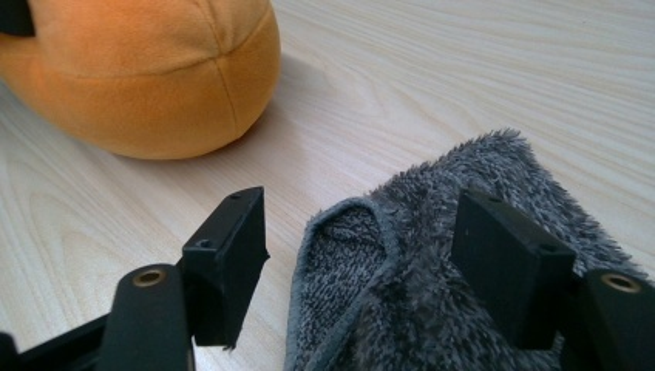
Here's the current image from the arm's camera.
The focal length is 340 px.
1. how much further back is point [448, 53] compared to point [402, 152]
Answer in meters.
0.045m
2. Roughly how far is the round orange plush toy seen at [153, 76] from point [383, 84] in the actual scene, in meters?
0.136m
3. Depth check: which is nearer the camera, the round orange plush toy seen at [153, 76] or point [522, 99]?
the round orange plush toy seen at [153, 76]
4. How far is point [107, 350] from me, looking through this camera, in meters?
0.048m
